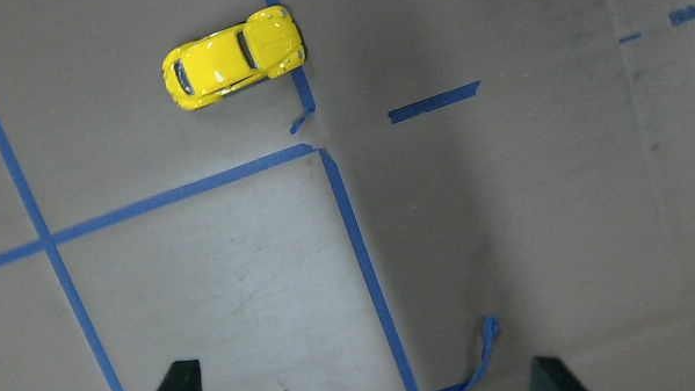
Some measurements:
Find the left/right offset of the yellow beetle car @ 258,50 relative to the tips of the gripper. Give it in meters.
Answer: left: 0.062 m
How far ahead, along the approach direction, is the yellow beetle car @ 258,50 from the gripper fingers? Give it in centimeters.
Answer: approximately 24.2 cm
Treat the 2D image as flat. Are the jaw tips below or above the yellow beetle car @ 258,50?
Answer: below
